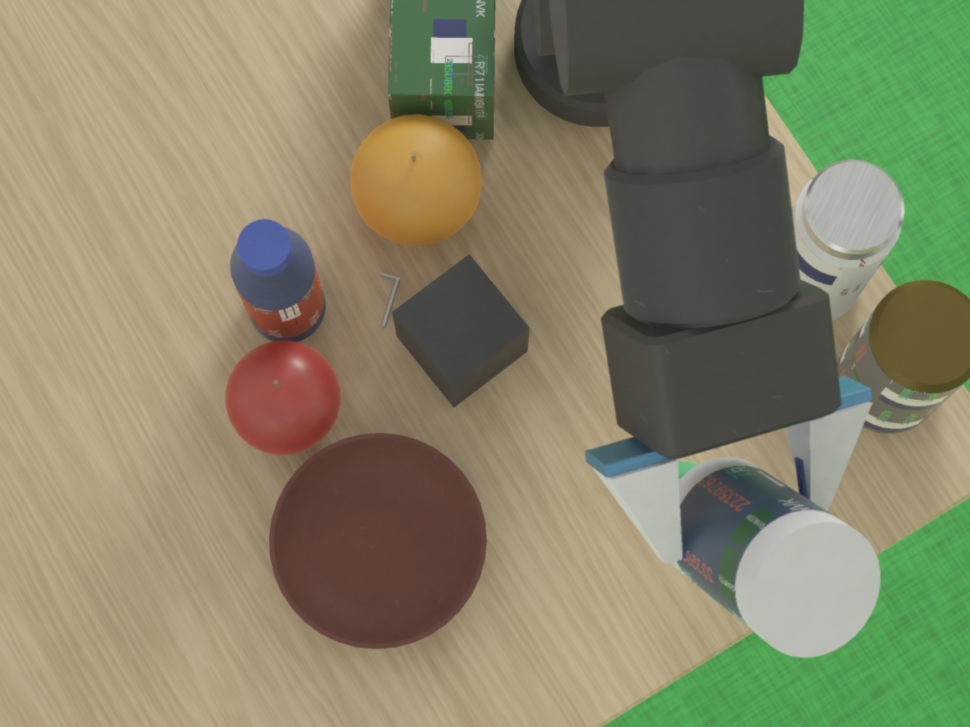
Along the viewing direction, how far away is the block at <461, 330>? Roughly is fine. Answer in a sentence.
Answer: The range from the camera to the block at <461, 330> is 115 centimeters.
Quick one: depth of the bottle at <277, 281>? Roughly is fine. Answer in a sentence.
Answer: Looking through the camera, the bottle at <277, 281> is about 111 centimeters away.
Estimate depth: the can at <911, 354>. Roughly is fine. Answer in a sentence.
Answer: From where the picture was taken, the can at <911, 354> is about 108 centimeters away.
Estimate the camera's range to the point at <791, 471>. Roughly is fine. Answer in a sentence.
Answer: The point at <791, 471> lies at roughly 119 centimeters from the camera.
camera to the point at <616, 290> distance pls
Roughly is fine. Answer in a sentence.
Answer: Looking through the camera, the point at <616, 290> is about 122 centimeters away.
Is the point at <797, 10> nearer to the camera than the jar at <846, 229>, or the other way round? Answer in a sentence.
Answer: Looking at the jar at <846, 229> and the point at <797, 10>, what sits nearer the lens is the point at <797, 10>.
What depth would a depth sensor at the camera report for the point at <278, 260>? Roughly is fine. Answer in a sentence.
Answer: Seen from the camera, the point at <278, 260> lies at a depth of 109 centimeters.
the depth at the point at <134, 380>? Roughly is fine. Tell me briefly.
Answer: The point at <134, 380> is at a depth of 121 centimeters.
